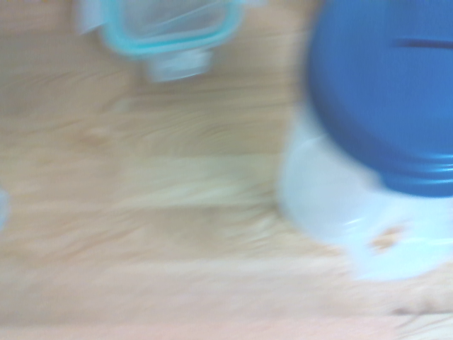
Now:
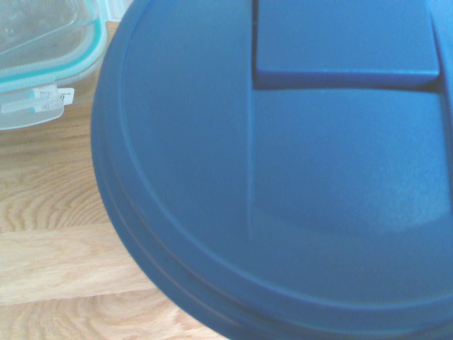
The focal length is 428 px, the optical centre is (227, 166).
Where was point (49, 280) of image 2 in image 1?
[181, 193]
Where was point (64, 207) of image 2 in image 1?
[190, 143]
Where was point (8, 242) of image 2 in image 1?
[151, 166]
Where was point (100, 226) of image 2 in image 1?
[217, 159]
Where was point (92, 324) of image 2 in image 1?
[213, 226]
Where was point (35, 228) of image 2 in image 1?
[169, 155]
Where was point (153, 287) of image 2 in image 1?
[256, 204]
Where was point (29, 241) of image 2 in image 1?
[166, 166]
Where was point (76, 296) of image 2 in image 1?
[201, 206]
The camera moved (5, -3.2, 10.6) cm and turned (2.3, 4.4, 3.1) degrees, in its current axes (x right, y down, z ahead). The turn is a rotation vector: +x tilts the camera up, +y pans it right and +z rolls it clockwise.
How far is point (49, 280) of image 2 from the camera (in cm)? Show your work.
Match in image 1: (181, 193)
Lens distortion: small
Corrected for the turn = (181, 193) rotated by (-2.3, -4.4, -3.1) degrees = (149, 214)
Parallax in x = 149 − 49 = 100 px
Pixels from centre = 149 − 227 = -78 px
Depth = (focal length × move right − pixels from centre × move ahead) ÷ parallax = (428 × 5 − (-78) × 10.6) ÷ 100 = (2140 − (-826.8)) ÷ 100 = 2966.8 ÷ 100 = 29.7 cm
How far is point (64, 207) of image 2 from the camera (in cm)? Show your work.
Match in image 1: (190, 143)
Lens distortion: small
Corrected for the turn = (190, 143) rotated by (-2.3, -4.4, -3.1) degrees = (156, 163)
Parallax in x = 156 − 64 = 92 px
Pixels from centre = 156 − 227 = -71 px
Depth = (focal length × move right − pixels from centre × move ahead) ÷ parallax = (428 × 5 − (-71) × 10.6) ÷ 92 = (2140 − (-752.6)) ÷ 92 = 2892.6 ÷ 92 = 31.4 cm
